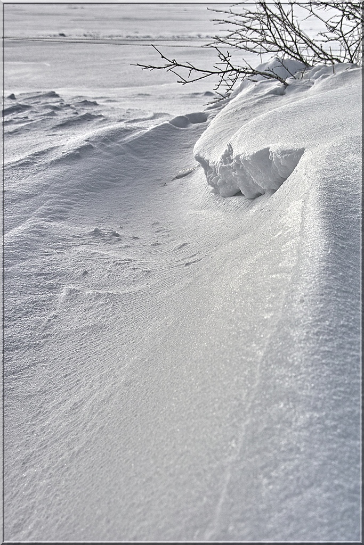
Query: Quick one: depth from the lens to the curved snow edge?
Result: Roughly 3.7 m.
